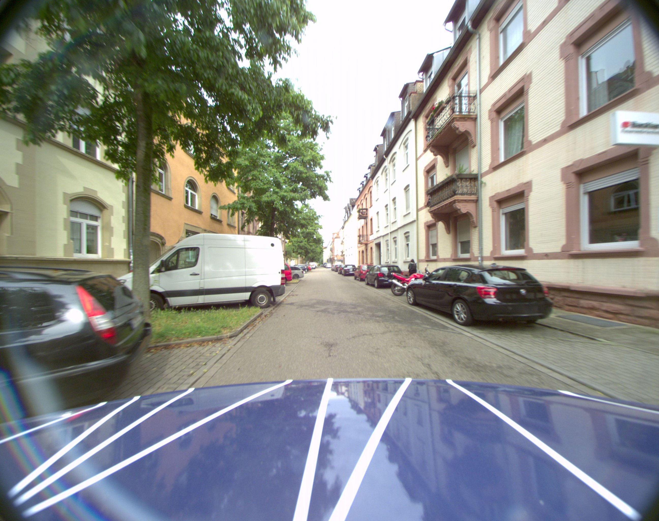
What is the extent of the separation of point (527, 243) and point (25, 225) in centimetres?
1463

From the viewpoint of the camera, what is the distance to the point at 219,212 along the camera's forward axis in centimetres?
1972

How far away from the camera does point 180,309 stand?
702 centimetres

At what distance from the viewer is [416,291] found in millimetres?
7505

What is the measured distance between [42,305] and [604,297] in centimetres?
928

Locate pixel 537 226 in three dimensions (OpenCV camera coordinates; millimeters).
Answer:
(6192, -1096, 6938)

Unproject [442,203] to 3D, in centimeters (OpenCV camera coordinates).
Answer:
(508, -272, 1057)

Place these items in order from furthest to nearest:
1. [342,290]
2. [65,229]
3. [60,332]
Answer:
[342,290] > [65,229] > [60,332]

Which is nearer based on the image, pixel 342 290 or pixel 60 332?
pixel 60 332

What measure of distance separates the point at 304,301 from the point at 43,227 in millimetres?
8847

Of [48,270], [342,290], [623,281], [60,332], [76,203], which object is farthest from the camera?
[342,290]

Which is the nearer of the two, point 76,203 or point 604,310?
point 604,310

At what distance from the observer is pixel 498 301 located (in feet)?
15.2

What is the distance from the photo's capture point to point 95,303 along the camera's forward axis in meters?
2.54

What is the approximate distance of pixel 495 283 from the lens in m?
5.70

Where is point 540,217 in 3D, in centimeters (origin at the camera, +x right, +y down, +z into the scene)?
(619, -134, 682)

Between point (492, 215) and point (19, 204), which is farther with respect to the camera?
point (492, 215)

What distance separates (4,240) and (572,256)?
14.7 m

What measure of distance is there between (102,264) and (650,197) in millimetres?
15597

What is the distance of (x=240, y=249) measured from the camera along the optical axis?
798cm

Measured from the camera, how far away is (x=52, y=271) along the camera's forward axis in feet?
23.7

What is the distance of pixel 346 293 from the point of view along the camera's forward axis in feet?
42.4

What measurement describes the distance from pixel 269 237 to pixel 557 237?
1848 cm
